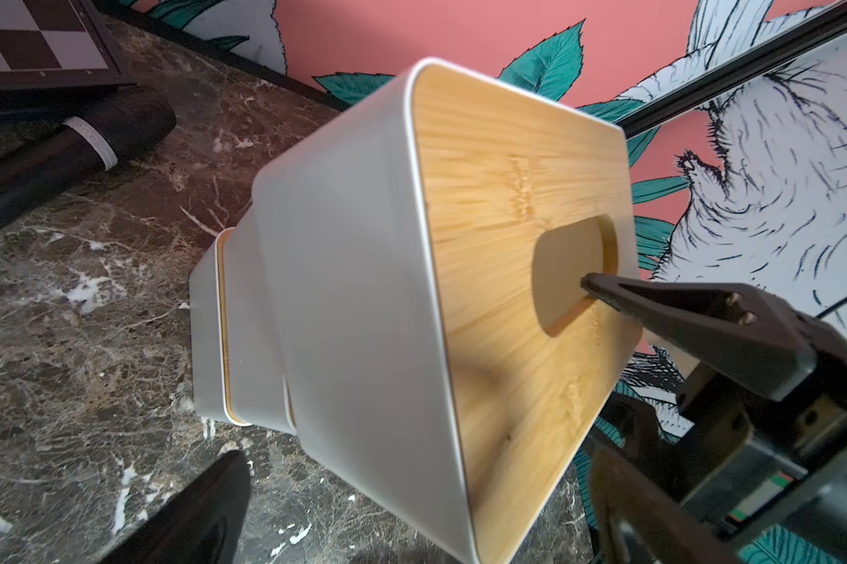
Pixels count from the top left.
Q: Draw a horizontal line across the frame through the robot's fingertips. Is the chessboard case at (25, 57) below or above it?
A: above
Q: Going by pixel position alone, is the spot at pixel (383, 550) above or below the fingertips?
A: below
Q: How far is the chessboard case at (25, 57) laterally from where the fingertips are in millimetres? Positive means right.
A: -273
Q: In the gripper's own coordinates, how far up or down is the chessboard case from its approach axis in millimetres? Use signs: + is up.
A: 102
